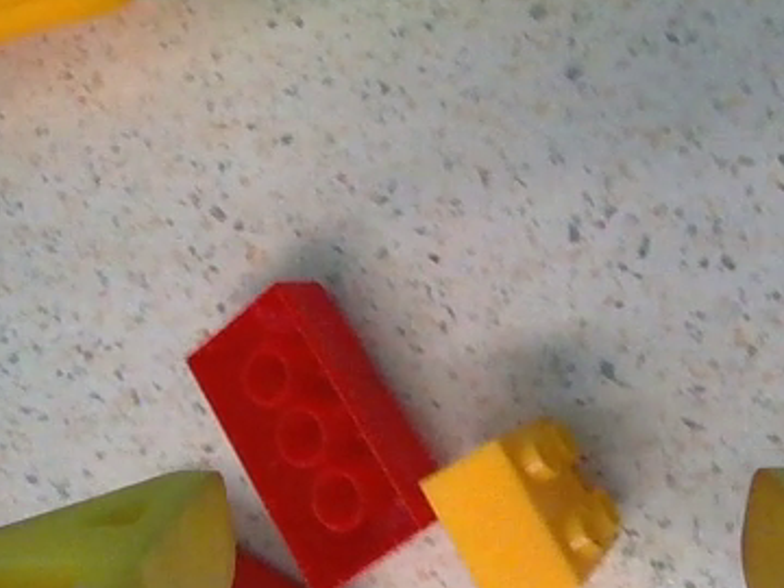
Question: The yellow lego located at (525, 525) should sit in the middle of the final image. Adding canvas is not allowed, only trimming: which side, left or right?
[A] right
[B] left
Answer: B

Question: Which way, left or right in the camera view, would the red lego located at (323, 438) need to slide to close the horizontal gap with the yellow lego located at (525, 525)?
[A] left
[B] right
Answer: B

